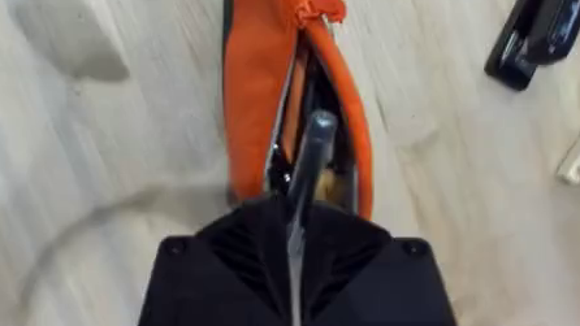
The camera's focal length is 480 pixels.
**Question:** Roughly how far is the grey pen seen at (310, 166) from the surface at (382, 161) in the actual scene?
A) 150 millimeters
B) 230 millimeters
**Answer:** B

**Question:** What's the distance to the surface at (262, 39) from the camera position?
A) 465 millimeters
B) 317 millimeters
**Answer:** B

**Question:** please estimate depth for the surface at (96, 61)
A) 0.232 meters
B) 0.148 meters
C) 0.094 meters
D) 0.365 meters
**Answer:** D

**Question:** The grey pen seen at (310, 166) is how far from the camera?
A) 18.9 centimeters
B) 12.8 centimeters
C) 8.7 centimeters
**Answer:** A

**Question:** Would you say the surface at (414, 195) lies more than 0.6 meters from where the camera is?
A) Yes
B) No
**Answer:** B

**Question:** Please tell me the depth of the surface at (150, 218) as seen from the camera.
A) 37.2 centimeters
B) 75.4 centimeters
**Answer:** A

